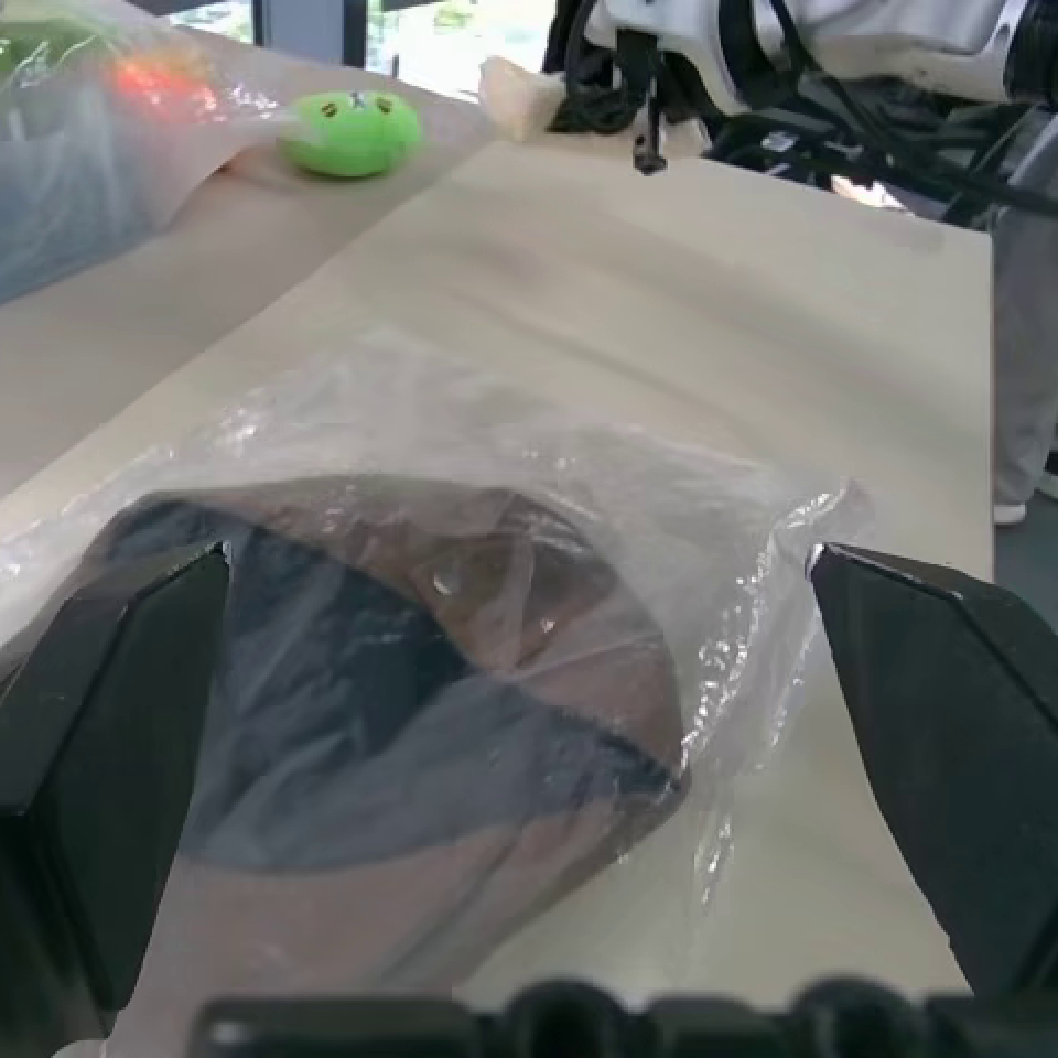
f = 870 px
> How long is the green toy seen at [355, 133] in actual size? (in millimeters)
92
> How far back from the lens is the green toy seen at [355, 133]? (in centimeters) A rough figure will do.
57
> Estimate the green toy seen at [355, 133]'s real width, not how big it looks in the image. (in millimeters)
52
